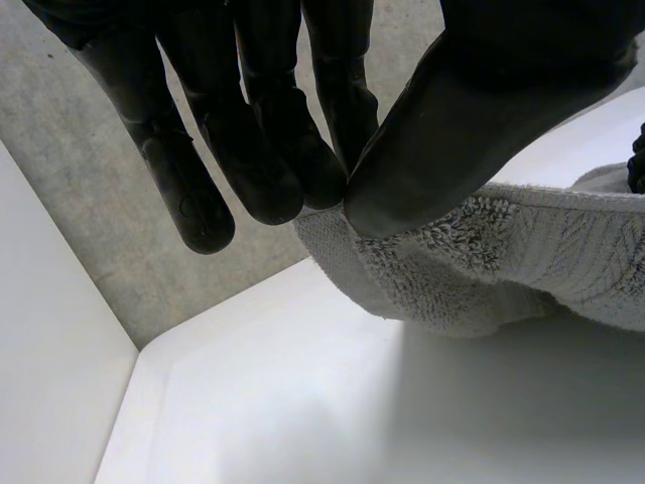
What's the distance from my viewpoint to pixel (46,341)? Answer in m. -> Its depth is about 0.447 m.
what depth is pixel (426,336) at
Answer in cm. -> Roughly 36.9 cm.
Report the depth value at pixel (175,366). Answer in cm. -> That's 54.7 cm.
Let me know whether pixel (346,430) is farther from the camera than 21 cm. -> yes
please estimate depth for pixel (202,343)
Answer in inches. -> It's 22.9 in away.
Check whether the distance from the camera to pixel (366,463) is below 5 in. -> no
